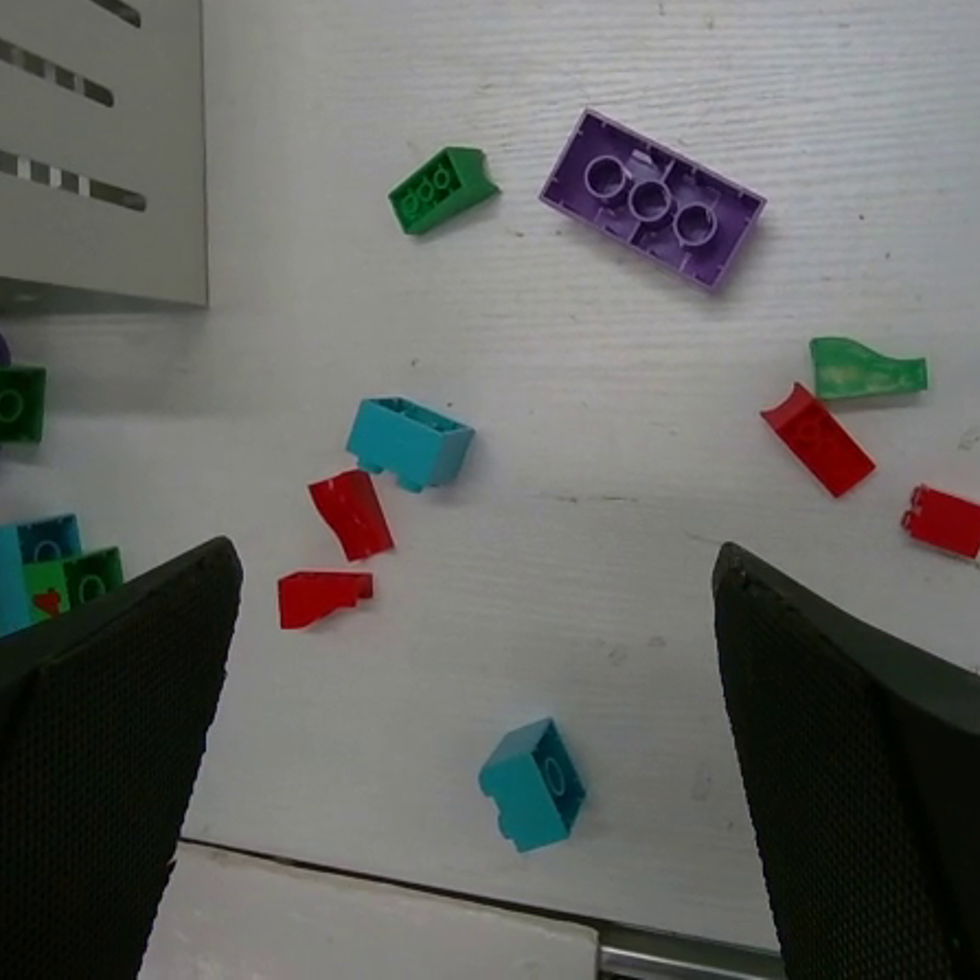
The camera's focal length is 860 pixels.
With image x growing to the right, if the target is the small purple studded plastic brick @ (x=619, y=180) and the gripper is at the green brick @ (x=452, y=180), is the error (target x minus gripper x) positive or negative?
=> positive
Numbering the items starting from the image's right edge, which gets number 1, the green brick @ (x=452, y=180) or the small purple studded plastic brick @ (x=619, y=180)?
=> the small purple studded plastic brick
